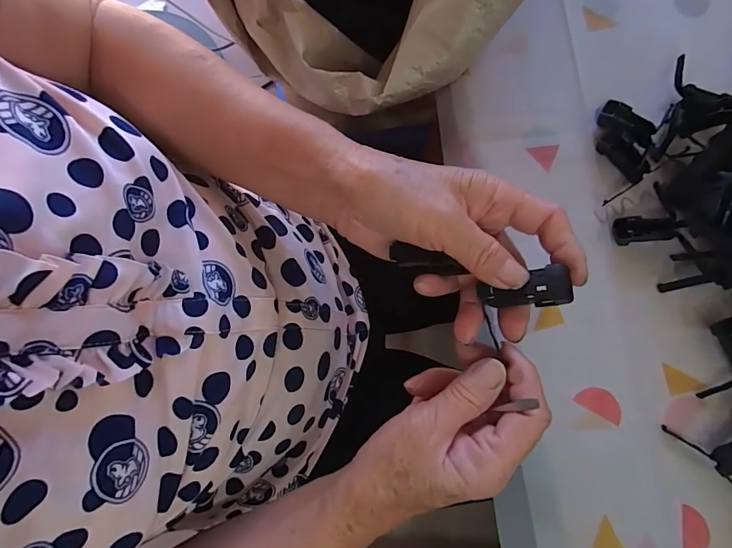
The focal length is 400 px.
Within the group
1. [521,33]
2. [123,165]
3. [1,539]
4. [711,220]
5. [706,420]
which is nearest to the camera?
[1,539]

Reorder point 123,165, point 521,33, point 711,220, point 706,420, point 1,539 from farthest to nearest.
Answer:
point 521,33 > point 706,420 > point 711,220 > point 123,165 > point 1,539

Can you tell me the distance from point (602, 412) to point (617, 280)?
106 millimetres

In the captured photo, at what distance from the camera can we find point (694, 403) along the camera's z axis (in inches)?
12.08

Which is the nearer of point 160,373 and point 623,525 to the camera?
point 160,373

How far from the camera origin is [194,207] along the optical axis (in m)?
0.26

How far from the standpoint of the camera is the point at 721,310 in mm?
318

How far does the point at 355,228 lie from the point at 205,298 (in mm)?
96

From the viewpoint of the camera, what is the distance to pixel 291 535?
24.2 centimetres

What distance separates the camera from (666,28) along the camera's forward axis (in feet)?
1.16

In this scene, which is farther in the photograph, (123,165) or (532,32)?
(532,32)

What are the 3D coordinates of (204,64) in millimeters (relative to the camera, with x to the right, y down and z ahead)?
(-102, -132, 258)

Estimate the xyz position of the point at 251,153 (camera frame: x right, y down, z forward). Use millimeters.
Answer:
(-71, -75, 253)

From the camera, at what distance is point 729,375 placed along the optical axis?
0.31 metres

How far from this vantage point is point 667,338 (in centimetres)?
31.6

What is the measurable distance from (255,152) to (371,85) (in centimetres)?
14.4

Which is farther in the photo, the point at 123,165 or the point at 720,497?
the point at 720,497

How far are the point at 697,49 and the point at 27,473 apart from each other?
549 millimetres

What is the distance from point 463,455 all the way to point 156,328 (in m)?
0.18

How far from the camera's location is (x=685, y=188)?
1.049 ft

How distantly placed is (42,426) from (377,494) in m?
0.16

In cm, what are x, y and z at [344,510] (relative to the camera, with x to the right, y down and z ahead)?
(-1.2, 13.2, 22.2)

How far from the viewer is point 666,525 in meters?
0.29
